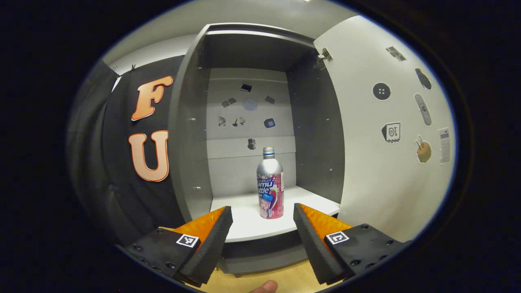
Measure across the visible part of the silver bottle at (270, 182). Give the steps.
Real span ≈ 5.8 cm
Edges: (257, 183), (283, 182)
Apparent span = √((283 − 257)² + (183 − 182)²) = 26 px
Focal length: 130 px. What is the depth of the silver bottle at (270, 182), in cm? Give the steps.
Distance from the camera = focal length × real span ÷ apparent span = 130 × 5.8 ÷ 26 = 29.0 cm
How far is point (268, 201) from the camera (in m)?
0.28
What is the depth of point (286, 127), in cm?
55.3
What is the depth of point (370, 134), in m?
0.21
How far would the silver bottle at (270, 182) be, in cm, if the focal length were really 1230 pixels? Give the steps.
Distance from the camera = focal length × real span ÷ apparent span = 1230 × 5.8 ÷ 26 = 274.4 cm
